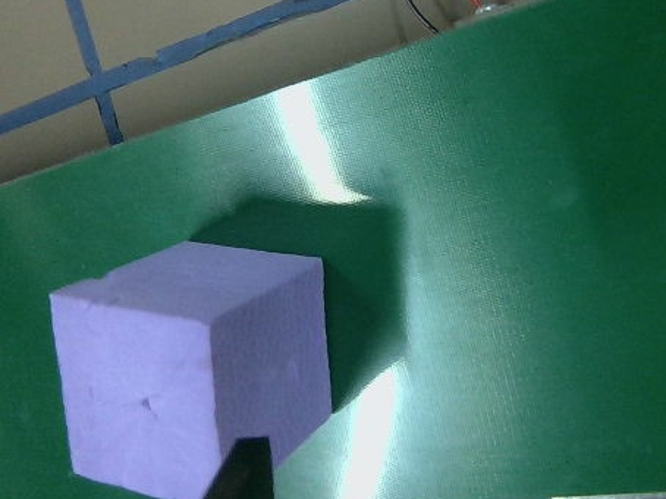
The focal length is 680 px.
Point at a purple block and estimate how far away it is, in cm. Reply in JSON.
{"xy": [189, 386], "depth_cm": 18.9}
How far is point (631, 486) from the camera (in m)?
0.206
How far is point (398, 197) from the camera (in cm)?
21.8
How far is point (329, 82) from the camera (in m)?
0.219
